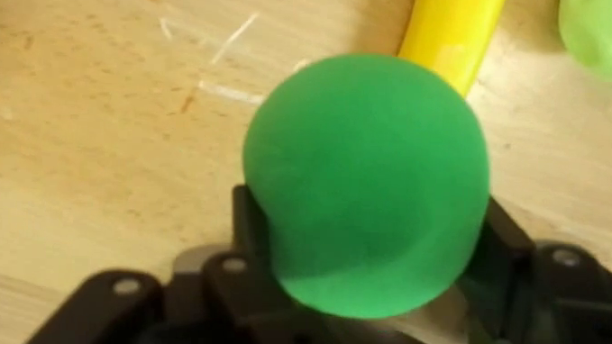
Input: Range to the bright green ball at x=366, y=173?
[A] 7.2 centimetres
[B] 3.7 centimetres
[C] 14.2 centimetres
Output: C
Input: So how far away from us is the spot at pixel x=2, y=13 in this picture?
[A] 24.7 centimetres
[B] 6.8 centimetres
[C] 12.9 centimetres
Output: A
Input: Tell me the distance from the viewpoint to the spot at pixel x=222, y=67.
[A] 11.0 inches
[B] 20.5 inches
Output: A
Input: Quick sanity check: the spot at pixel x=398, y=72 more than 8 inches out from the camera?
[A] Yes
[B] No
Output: B
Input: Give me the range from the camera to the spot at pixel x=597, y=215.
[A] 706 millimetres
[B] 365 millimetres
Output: B
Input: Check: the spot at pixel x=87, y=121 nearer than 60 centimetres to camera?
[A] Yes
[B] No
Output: A
